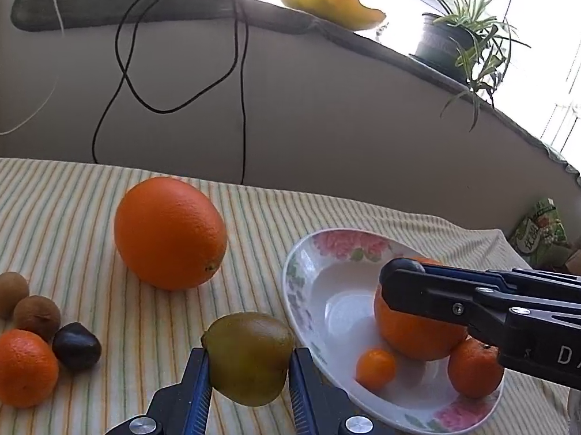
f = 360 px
Q: If the camera swivels sideways, in which direction, left or right, is the green-brown fruit at pixel (9, 288) lost before it is ever centred?
A: right
Q: If the arm must stay on the far side of the green-brown fruit at pixel (9, 288) from the dull olive-green fruit at pixel (249, 348), which side of the green-brown fruit at pixel (9, 288) should it be on, right or left?
A: left
Q: If they were matching objects, which would take up fewer pixels in this wrist-camera shot, the green-brown fruit at pixel (9, 288) or the dull olive-green fruit at pixel (249, 348)?
A: the green-brown fruit
